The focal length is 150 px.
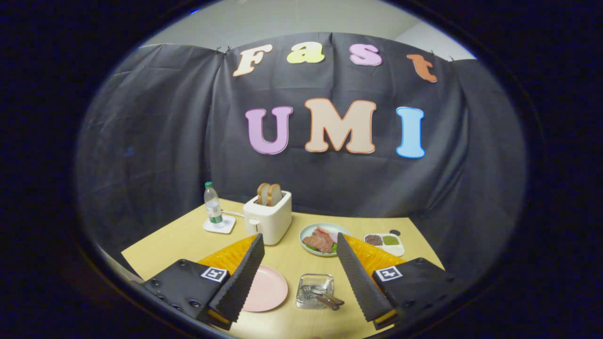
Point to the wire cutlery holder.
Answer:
[314,290]

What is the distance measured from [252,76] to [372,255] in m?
1.155

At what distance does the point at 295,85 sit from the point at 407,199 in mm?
965

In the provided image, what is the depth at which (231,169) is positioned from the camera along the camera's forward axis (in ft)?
3.045

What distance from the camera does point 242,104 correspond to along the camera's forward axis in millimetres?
834

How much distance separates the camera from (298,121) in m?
0.776

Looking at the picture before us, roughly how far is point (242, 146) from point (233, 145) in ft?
0.244

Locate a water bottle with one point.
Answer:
(212, 204)

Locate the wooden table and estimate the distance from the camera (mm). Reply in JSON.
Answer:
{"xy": [188, 240], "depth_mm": 431}

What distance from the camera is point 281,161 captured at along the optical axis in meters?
0.841

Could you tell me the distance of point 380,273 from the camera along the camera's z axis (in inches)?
2.48

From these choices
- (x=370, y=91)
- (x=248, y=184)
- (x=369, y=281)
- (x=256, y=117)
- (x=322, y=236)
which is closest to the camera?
(x=369, y=281)

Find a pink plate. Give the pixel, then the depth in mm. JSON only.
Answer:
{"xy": [267, 288], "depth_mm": 300}

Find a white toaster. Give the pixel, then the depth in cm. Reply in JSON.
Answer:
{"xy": [267, 217], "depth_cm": 47.2}

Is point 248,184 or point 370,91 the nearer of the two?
point 370,91

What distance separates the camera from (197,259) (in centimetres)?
35.1

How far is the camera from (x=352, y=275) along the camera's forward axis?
0.284 ft

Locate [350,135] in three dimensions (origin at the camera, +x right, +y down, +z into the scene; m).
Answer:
(0.227, -0.234, 0.732)

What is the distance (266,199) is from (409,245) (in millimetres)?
617

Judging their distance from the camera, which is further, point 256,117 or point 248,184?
point 248,184

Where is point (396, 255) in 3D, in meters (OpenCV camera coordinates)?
(0.318, 0.320, 0.398)

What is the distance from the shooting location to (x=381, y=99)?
2.139 feet
